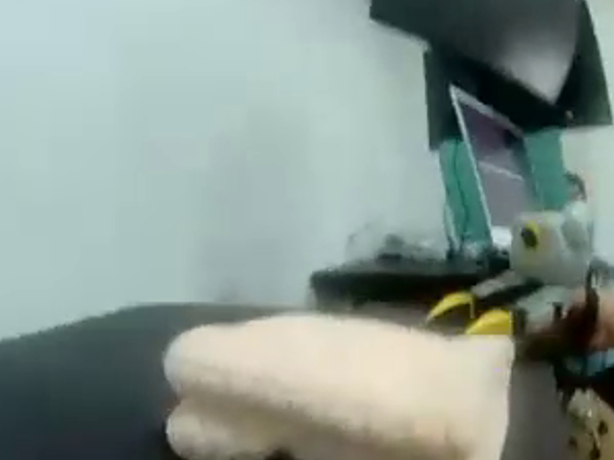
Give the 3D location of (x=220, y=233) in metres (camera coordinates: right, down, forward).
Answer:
(-0.201, 0.005, 1.011)

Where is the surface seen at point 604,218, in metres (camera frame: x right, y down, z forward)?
(2.095, -0.221, 2.560)

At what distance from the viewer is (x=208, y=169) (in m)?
0.98

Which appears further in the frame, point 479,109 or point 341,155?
point 341,155

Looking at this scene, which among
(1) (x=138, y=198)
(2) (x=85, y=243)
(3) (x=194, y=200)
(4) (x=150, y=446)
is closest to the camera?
(4) (x=150, y=446)

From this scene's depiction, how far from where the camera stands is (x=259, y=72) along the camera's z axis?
1.16 m

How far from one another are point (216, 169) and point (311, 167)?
1.449 feet

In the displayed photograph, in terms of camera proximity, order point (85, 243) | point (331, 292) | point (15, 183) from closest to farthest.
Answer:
1. point (15, 183)
2. point (85, 243)
3. point (331, 292)

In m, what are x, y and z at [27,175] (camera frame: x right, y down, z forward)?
(-0.442, -0.114, 0.602)

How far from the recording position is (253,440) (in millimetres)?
185

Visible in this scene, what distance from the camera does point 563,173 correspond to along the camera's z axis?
88.8cm

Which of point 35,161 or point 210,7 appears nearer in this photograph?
point 35,161

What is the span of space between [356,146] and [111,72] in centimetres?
108.2

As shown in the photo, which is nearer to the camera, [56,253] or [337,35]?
[56,253]

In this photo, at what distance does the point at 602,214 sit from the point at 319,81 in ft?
7.63

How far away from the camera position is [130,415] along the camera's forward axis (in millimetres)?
264

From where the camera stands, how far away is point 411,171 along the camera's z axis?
7.561ft

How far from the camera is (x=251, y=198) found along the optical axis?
1.12 meters

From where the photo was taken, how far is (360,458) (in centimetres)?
16.1

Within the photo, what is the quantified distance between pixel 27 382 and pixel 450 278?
4.176ft

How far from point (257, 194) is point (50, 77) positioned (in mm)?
619

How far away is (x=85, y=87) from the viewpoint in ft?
2.31

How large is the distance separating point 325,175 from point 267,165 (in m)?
0.33
